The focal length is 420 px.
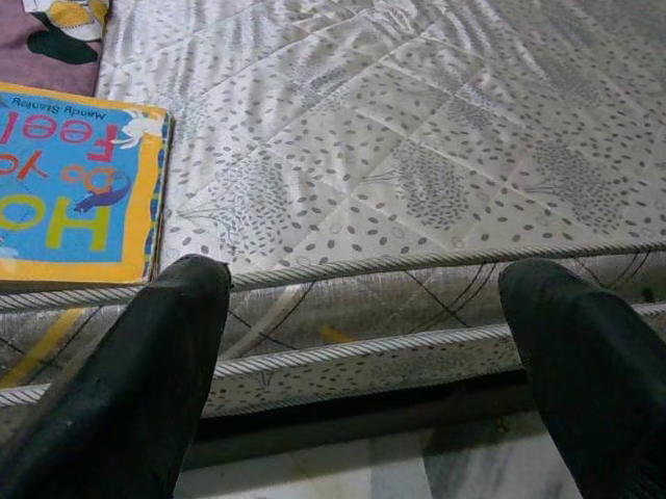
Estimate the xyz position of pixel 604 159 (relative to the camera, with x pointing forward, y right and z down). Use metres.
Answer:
(0.410, 0.260, -0.084)

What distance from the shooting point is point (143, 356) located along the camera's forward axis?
0.061 metres

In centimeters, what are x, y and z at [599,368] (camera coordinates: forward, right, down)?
(6.7, 4.2, 1.9)

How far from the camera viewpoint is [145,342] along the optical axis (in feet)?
0.205

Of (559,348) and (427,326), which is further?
(427,326)

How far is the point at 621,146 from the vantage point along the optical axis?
16.75 inches

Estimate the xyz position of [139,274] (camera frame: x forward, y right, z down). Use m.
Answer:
(0.281, -0.128, 0.019)

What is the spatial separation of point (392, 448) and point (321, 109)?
1.589 ft

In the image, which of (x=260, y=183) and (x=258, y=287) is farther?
(x=260, y=183)

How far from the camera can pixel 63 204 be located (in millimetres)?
294

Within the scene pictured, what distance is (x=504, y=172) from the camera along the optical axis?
1.259ft

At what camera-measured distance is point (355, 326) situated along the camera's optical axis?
1.037 feet

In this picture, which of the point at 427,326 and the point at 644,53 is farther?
the point at 644,53

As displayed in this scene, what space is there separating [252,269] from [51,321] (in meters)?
0.127

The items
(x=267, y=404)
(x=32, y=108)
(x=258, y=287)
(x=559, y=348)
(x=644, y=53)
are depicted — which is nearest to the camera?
(x=559, y=348)

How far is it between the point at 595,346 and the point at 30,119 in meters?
0.396

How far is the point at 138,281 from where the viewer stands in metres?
0.278

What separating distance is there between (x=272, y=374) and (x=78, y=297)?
149mm

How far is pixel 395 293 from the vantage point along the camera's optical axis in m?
0.310

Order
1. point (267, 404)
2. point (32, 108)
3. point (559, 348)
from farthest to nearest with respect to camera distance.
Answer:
point (267, 404) → point (32, 108) → point (559, 348)

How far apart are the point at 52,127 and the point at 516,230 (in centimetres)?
37.5

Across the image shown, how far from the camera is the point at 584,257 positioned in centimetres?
33.7

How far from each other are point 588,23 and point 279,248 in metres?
0.579
